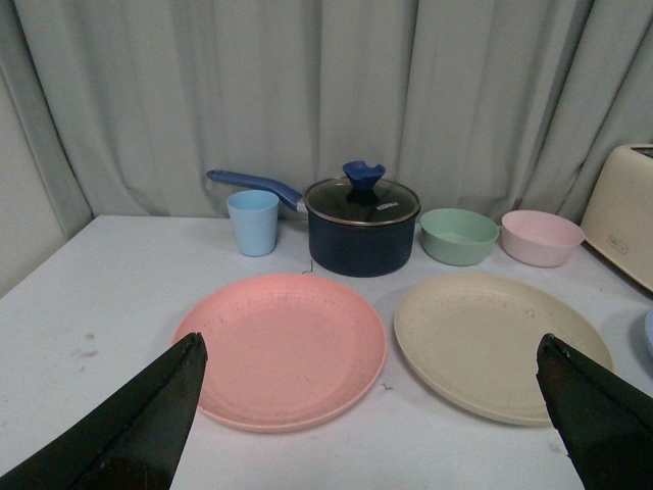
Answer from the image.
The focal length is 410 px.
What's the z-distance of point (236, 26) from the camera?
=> 53.4 cm
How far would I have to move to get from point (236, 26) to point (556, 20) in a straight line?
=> 42.3 cm
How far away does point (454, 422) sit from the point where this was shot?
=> 37.9 cm
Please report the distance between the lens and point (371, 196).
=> 58.5 cm
